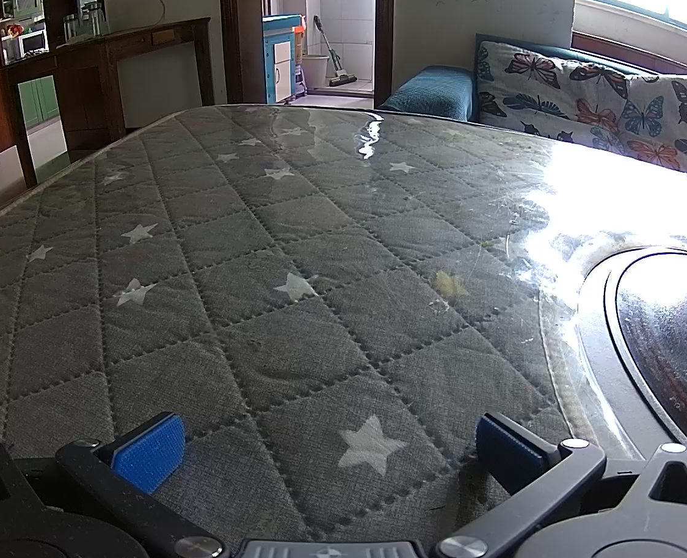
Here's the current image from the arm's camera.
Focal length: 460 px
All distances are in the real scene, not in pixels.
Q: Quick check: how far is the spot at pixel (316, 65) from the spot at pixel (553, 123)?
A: 265.7 centimetres
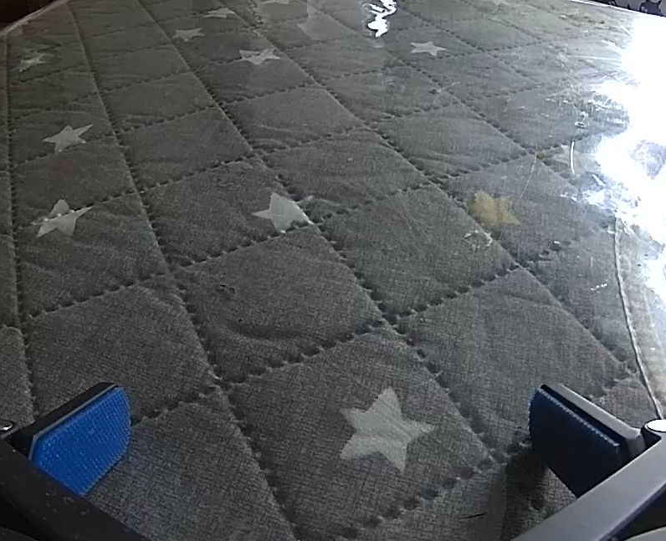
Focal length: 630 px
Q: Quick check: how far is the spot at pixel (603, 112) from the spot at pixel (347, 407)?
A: 22.3 centimetres
